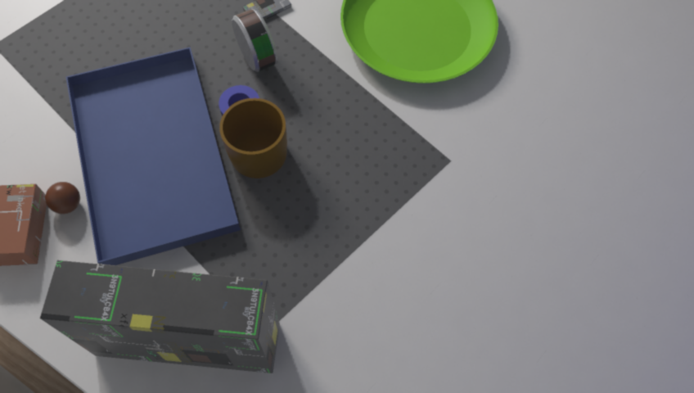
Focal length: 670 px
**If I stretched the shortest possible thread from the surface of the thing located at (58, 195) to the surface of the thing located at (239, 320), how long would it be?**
~5.4 in

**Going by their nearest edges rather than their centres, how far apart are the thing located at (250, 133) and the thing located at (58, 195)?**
~7.9 in

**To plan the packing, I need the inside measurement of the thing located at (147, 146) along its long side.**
~11.5 in

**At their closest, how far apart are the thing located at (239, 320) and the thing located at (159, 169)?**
~2.1 in

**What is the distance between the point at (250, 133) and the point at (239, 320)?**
~14.0 in

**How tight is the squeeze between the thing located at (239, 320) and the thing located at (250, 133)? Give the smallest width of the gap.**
~7.7 in

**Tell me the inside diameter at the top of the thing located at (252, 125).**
~3.1 in

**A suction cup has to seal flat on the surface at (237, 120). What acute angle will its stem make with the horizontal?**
~2 deg

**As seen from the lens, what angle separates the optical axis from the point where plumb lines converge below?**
~26 deg

